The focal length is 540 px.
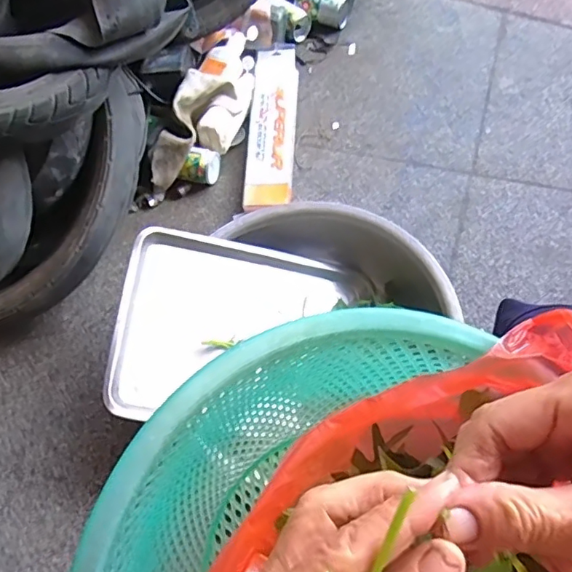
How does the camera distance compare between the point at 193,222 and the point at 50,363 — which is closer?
the point at 50,363

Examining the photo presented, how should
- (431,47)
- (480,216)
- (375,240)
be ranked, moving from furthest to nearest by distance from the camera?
1. (431,47)
2. (480,216)
3. (375,240)

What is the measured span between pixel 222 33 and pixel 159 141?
0.291 meters

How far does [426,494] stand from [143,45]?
27.58 inches

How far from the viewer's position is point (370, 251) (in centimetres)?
83.4

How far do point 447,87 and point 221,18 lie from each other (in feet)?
1.516

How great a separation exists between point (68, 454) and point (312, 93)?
80.8 centimetres

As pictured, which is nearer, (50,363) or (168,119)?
(50,363)

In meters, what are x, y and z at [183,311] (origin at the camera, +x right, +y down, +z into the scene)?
(-0.144, 0.035, 0.756)

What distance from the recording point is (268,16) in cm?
106.7

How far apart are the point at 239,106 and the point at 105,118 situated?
0.285 m

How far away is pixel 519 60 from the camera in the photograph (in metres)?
1.093

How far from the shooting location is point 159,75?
3.181 feet

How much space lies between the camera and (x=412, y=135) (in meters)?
1.029

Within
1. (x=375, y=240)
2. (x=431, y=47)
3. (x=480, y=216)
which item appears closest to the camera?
(x=375, y=240)

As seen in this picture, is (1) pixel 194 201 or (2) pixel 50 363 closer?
(2) pixel 50 363

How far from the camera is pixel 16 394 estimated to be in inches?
33.69

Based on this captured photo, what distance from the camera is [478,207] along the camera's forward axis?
0.955 m

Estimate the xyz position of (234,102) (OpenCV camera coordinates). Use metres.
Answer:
(-0.095, -0.342, 0.998)

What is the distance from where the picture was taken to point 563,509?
18.3 cm

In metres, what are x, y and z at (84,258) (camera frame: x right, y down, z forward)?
(-0.308, -0.042, 0.818)

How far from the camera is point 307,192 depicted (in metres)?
0.993

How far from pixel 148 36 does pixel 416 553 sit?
0.709 meters
